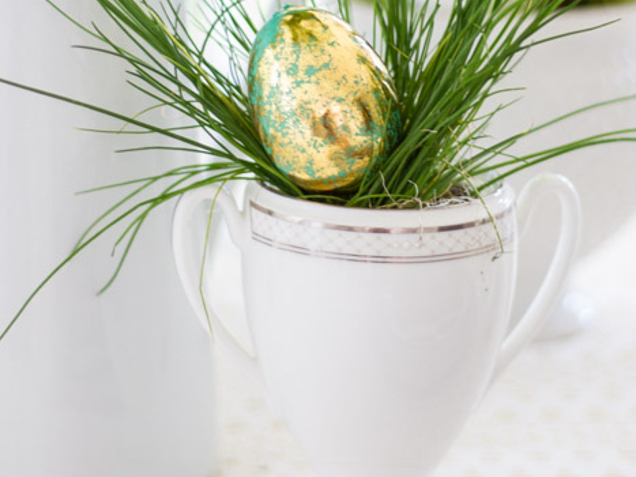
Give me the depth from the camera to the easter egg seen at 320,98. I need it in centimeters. The easter egg seen at 320,98 sits about 65.6 centimeters away.
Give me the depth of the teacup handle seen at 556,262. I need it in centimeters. The teacup handle seen at 556,262 sits about 71.2 centimeters away.
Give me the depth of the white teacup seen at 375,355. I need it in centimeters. The white teacup seen at 375,355 sits about 65.8 centimeters away.
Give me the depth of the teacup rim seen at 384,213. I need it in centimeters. The teacup rim seen at 384,213 sits about 65.3 centimeters away.
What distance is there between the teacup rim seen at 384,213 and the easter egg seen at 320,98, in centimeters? My estimate is 3.7 centimeters.
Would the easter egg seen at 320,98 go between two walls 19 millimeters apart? no
